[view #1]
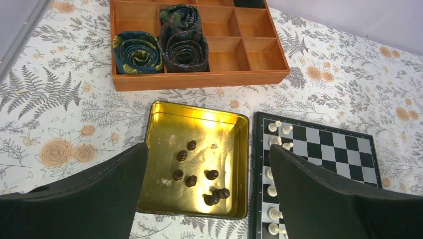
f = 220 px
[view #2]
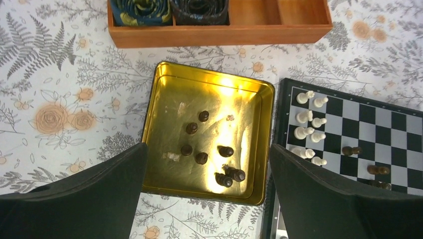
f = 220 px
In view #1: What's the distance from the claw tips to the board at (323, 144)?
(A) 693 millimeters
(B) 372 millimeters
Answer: (B) 372 millimeters
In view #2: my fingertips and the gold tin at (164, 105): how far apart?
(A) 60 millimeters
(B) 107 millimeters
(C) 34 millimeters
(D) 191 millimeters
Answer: (D) 191 millimeters
